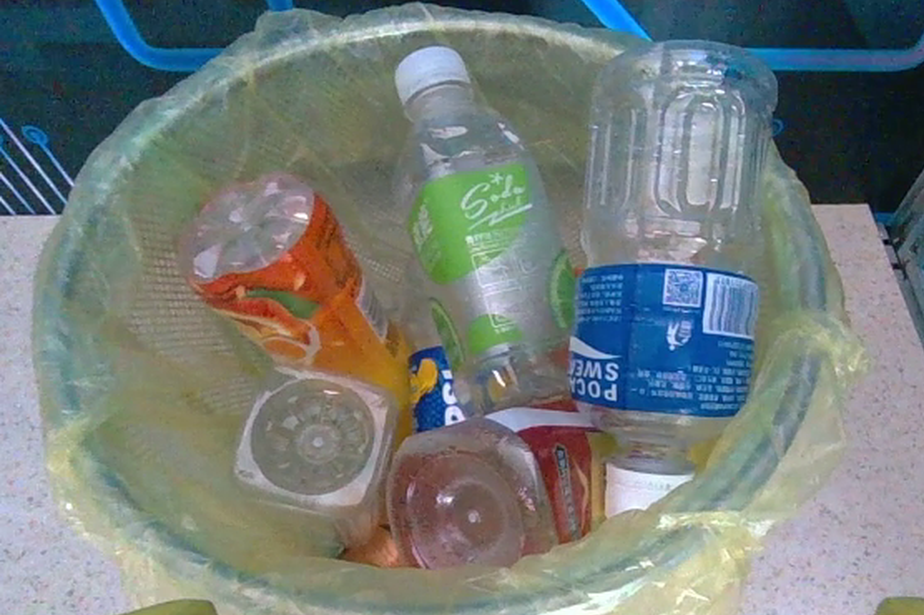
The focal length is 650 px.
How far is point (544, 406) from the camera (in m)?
0.239
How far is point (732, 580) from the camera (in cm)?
17.2
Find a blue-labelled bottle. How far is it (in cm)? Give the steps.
Position in the image: (682, 108)
Endpoints: (585, 272), (757, 287)
Size in the image = sqrt((757 - 585)^2 + (287 - 272)^2) = 173 px
Real size ≈ 5.7 cm
Depth = focal length * real size / size in the image = 650 * 5.7 / 173 = 21.4 cm
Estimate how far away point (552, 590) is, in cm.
16.5
